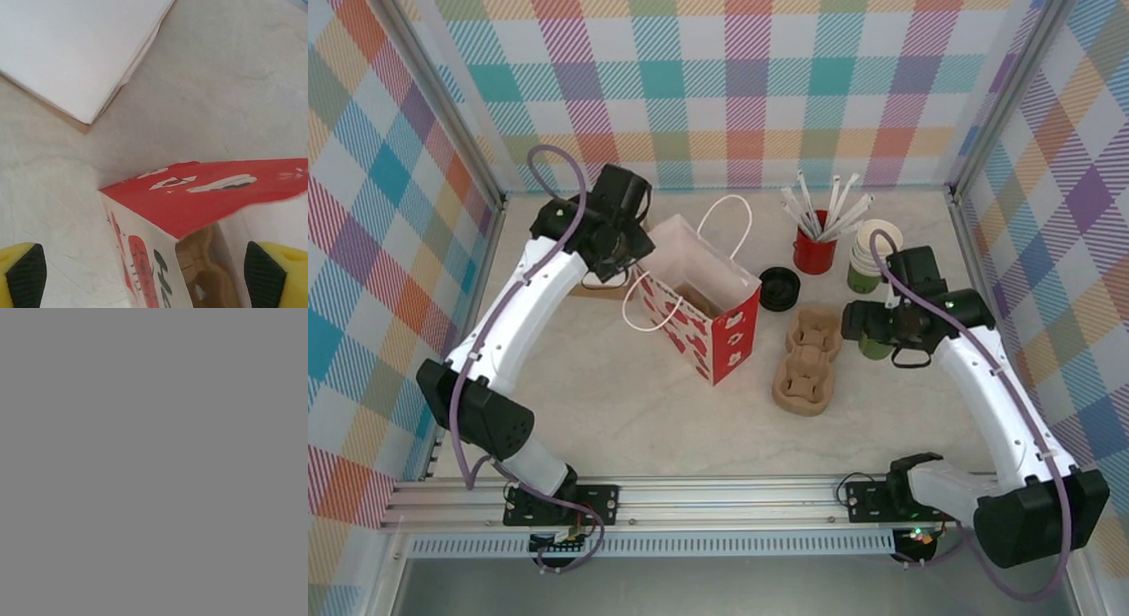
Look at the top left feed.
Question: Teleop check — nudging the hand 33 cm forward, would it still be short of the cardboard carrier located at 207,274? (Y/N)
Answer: N

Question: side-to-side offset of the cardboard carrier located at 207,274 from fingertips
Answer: 7.5 cm to the right

